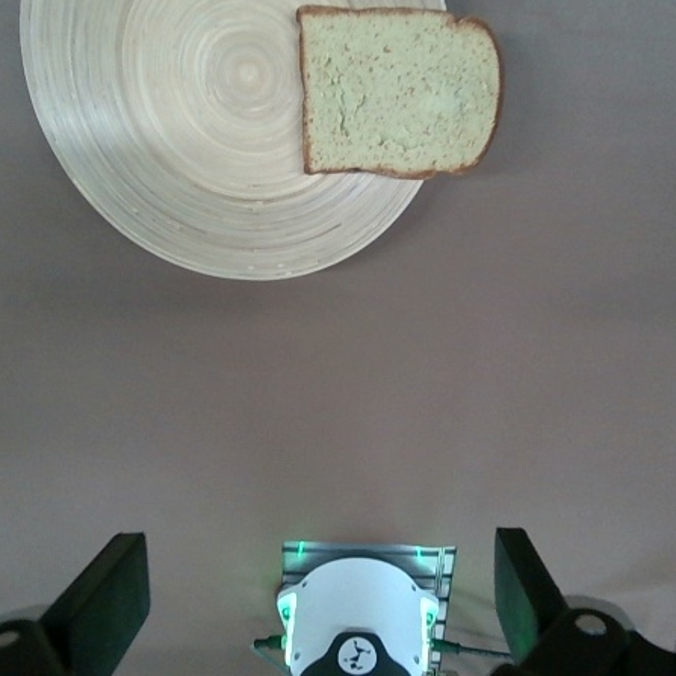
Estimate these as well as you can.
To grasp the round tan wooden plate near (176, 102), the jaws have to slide left.
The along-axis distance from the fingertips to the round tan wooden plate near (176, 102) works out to 307 mm.
